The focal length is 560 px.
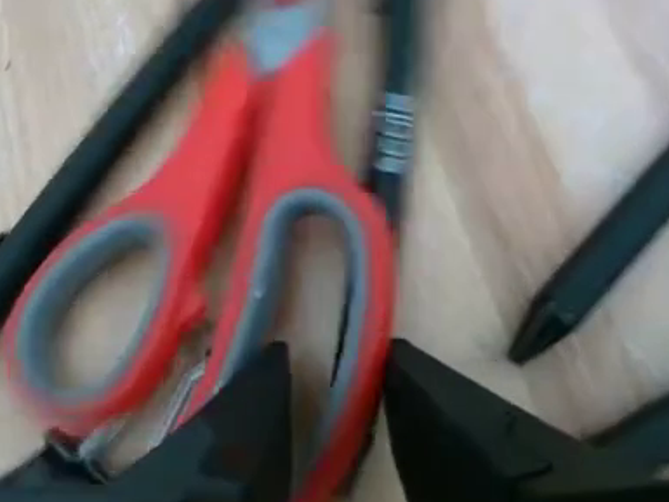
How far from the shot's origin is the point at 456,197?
0.116 m

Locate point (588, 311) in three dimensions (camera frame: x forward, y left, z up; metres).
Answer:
(0.103, -0.044, -0.011)

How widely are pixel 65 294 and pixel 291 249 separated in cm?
4.6

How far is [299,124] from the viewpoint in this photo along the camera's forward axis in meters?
0.105

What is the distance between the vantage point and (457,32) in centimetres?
12.6

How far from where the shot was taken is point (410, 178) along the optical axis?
0.118m

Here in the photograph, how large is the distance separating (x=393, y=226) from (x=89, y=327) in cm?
6.4

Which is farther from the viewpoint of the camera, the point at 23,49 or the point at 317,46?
the point at 23,49

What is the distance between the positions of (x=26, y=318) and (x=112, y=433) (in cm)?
2.8

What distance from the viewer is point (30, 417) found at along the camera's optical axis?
104mm

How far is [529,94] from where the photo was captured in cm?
12.1

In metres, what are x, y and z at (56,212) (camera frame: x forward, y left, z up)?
(0.112, 0.058, 0.008)

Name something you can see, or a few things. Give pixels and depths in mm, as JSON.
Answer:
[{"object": "red-handled scissors", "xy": [287, 143], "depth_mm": 104}]

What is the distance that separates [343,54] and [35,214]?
7.4cm

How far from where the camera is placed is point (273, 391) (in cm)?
8.2

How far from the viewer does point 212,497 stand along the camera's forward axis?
0.145 ft

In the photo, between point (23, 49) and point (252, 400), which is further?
point (23, 49)

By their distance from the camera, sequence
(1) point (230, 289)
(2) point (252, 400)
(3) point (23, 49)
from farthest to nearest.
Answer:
1. (3) point (23, 49)
2. (1) point (230, 289)
3. (2) point (252, 400)
